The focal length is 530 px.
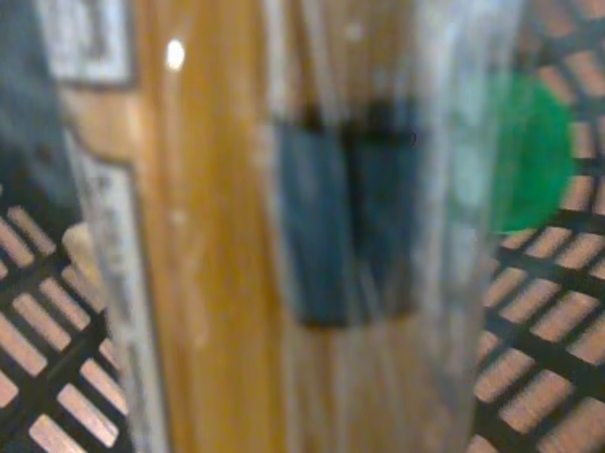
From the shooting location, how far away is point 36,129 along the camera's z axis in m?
0.263

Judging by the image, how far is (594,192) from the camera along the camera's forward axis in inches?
9.02

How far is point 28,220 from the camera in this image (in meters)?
0.238

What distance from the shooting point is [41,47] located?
26.1cm

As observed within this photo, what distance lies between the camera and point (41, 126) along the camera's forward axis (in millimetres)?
263

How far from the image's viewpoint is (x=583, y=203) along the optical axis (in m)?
0.231

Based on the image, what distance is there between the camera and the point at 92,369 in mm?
207
